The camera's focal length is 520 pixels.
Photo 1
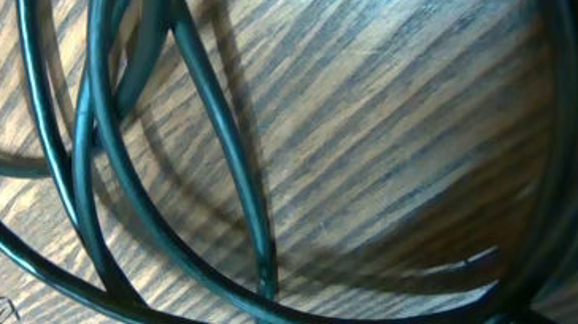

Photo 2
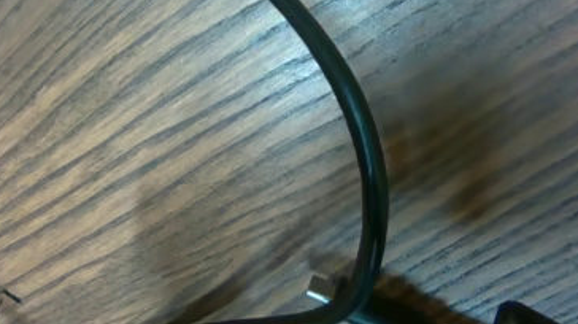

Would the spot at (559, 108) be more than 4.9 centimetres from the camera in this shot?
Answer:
Yes
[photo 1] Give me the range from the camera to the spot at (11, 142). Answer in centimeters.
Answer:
Roughly 12.9 centimetres.
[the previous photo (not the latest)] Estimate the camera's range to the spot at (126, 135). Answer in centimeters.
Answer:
Maybe 11.3 centimetres.
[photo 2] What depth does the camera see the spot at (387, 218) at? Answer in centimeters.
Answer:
Looks like 12.3 centimetres.
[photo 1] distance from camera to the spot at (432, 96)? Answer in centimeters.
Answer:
About 8.5 centimetres.
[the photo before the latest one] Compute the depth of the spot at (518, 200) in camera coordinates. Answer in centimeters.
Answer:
Around 8.9 centimetres.
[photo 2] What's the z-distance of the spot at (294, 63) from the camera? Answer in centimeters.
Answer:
The spot at (294, 63) sits about 13.1 centimetres away.
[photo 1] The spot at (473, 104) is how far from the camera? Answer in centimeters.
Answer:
That's 8.3 centimetres.
